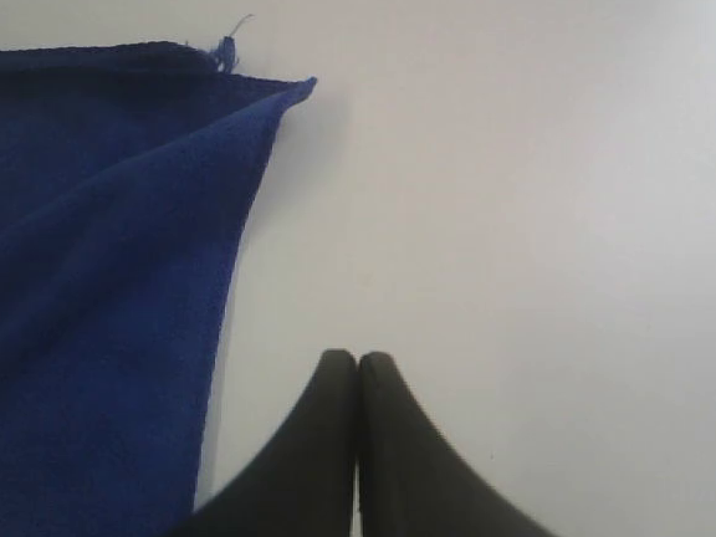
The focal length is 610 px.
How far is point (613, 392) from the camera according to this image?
20.8 centimetres

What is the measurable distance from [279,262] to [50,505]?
4.05 inches

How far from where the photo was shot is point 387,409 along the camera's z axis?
94mm

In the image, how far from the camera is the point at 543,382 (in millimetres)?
209

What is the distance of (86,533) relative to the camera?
186 mm

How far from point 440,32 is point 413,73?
0.027m

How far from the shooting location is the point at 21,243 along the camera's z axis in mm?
214

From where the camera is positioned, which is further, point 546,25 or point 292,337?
point 546,25

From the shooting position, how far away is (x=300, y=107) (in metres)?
0.253

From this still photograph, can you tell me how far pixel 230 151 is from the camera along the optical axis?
8.88 inches

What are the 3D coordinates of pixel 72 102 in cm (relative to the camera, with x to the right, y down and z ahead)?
(-11.6, -6.7, 24.6)

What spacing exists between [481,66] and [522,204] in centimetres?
6.9

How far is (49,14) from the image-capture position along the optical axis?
0.273 meters

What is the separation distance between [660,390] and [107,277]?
19.2 cm

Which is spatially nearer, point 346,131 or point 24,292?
point 24,292

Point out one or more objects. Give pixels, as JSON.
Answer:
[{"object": "short loose blue thread", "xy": [226, 54]}]

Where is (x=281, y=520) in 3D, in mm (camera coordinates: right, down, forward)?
(-8, 26, 66)

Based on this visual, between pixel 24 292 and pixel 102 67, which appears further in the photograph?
pixel 102 67
